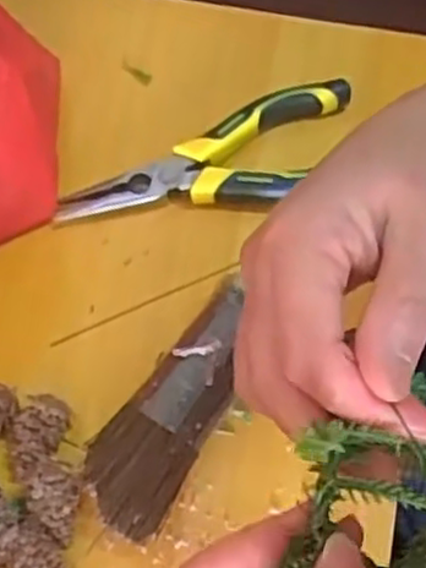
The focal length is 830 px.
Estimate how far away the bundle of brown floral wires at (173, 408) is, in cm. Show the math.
Opposite edges: (239, 281), (104, 523)
True size ~ 12.3 cm
Size in the image = sqrt((239 - 104)**2 + (523 - 281)**2) = 277 px
Distance = focal length * true size / size in the image = 830 * 12.3 / 277 = 36.9 cm
